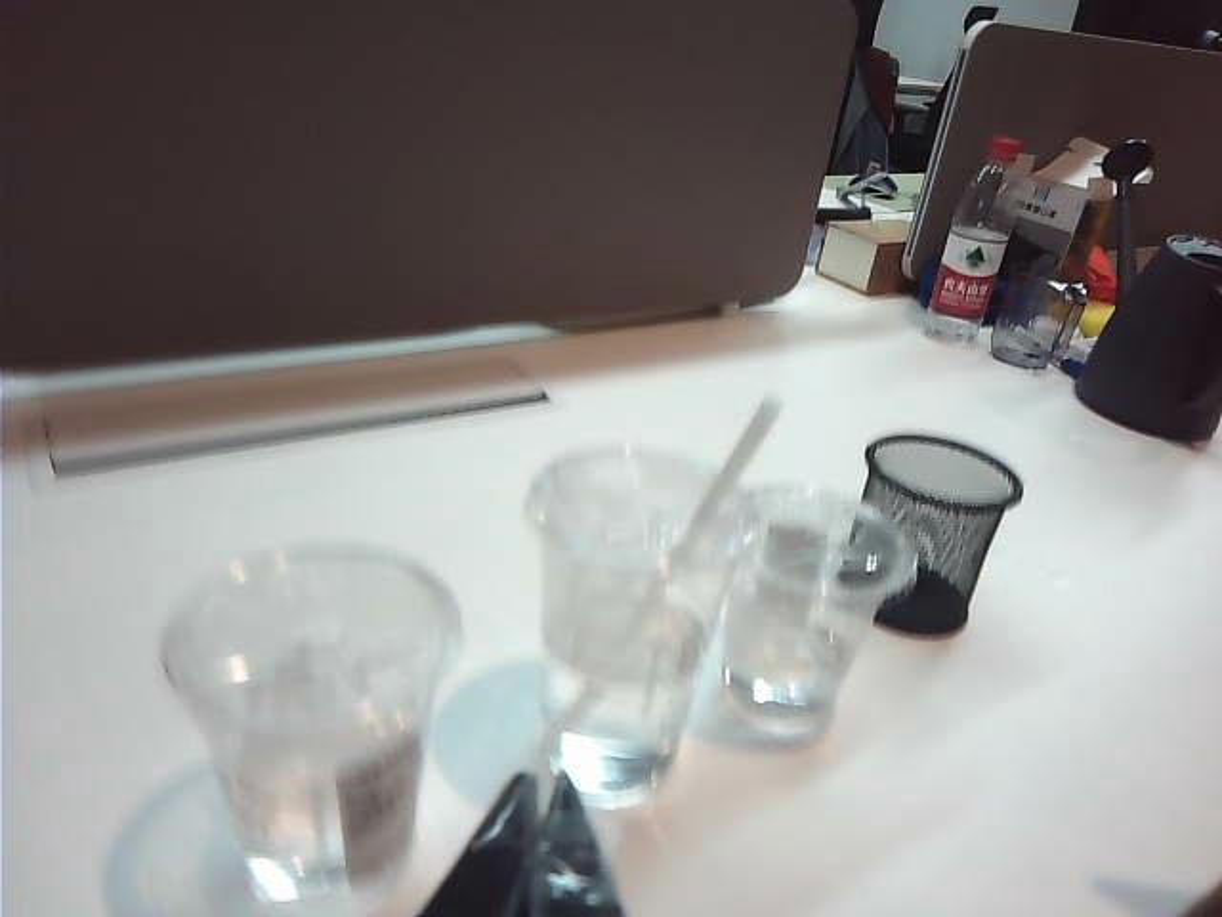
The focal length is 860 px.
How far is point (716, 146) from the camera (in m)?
0.890
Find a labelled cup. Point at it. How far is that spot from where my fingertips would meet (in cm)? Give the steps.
Where the fingertips would meet: pixel (542, 808), depth ≈ 9.5 cm
Labelled cup: pixel (625, 619), depth ≈ 33.4 cm
Ahead = object depth - fingertip depth = 33.4 - 9.5 = 23.9 cm
Right of the fingertips ≈ 0.8 cm
Down from the fingertips ≈ 2.4 cm
Total distance = √(ahead² + right² + down²) = √(23.9² + 0.8² + 2.4²) = 24.0 cm
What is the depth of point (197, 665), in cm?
27.2
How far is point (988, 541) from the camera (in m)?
0.515
